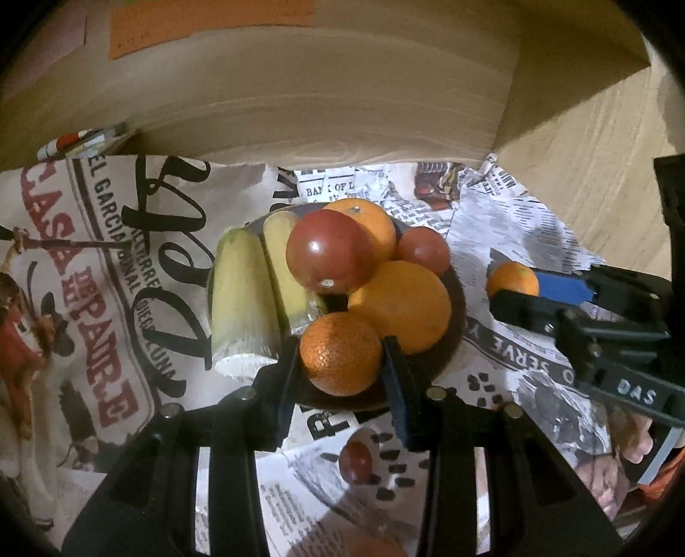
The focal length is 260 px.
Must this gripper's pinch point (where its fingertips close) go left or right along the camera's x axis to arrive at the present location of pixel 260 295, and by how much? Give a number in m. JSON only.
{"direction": "left", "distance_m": 0.044}

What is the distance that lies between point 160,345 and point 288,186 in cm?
20.3

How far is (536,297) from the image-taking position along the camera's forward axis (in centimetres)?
10.7

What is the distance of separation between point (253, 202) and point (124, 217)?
13.2 centimetres

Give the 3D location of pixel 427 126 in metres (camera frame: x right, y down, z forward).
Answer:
(0.115, -0.202, 0.299)

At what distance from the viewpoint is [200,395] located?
0.136m

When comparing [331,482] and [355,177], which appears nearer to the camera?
[331,482]

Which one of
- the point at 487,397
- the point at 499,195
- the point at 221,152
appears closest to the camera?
the point at 487,397

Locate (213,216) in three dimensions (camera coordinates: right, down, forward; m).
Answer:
(-0.121, -0.056, 0.221)

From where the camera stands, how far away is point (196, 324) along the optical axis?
0.547ft

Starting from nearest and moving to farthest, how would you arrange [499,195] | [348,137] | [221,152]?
[221,152], [348,137], [499,195]

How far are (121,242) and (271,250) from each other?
120mm

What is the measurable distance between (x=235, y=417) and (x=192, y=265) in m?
0.182

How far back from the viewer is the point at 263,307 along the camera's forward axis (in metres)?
0.132

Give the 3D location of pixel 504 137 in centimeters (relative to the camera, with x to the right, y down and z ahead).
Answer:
(26.2, -22.5, 32.3)

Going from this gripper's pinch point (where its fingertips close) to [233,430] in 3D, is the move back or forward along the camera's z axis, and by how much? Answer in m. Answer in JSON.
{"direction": "back", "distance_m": 0.072}

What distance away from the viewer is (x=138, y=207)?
0.476 feet

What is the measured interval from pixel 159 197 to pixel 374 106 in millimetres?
246

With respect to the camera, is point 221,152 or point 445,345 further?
point 221,152

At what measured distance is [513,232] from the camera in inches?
11.99

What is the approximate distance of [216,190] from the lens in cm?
20.7

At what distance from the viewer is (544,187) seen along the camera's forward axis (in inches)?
11.19

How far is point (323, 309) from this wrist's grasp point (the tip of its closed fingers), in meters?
0.027

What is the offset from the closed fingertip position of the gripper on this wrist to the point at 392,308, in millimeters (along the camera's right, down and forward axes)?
(27, -17, 10)

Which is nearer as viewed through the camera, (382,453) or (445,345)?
(382,453)

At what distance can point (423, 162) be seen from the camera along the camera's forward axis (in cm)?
33.7

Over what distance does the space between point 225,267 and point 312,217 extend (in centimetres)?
6.3
